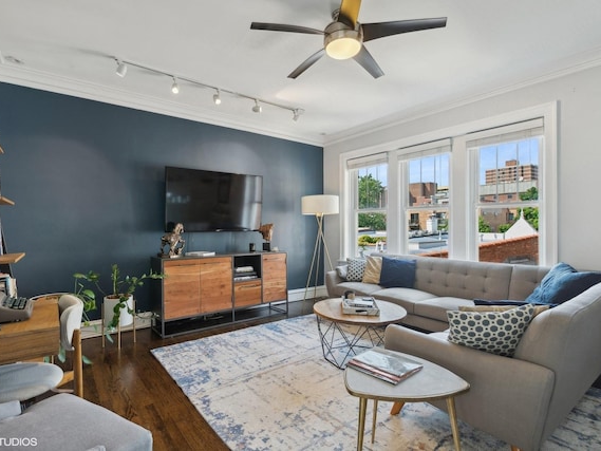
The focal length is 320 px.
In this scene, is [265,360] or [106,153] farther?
[106,153]

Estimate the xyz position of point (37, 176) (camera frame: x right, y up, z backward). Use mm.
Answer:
(-2651, 490, -3165)

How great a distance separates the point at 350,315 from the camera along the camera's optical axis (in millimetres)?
2717

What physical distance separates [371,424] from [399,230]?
308cm

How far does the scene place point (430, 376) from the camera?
161 cm

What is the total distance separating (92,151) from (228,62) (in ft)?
5.95

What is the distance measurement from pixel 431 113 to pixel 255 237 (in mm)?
2931

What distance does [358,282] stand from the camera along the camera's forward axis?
4247 mm

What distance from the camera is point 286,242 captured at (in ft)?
17.1

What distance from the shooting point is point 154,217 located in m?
3.89

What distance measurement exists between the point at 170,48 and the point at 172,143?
57.5 inches

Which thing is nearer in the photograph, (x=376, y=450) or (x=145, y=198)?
(x=376, y=450)

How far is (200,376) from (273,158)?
3343 mm

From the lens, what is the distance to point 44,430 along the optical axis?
114cm

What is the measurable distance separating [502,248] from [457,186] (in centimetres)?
87

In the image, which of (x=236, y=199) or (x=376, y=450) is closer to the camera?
(x=376, y=450)

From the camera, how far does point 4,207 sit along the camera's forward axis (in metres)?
3.04

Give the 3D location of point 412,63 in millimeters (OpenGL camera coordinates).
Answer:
(1056, 1533, -3119)

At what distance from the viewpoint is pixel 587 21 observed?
8.25ft

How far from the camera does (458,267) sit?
376 centimetres

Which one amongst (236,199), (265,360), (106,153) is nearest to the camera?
(265,360)

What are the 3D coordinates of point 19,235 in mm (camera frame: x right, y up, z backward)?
(-2760, -93, -3078)

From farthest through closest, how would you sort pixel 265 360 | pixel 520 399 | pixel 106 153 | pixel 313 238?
pixel 313 238 > pixel 106 153 > pixel 265 360 > pixel 520 399
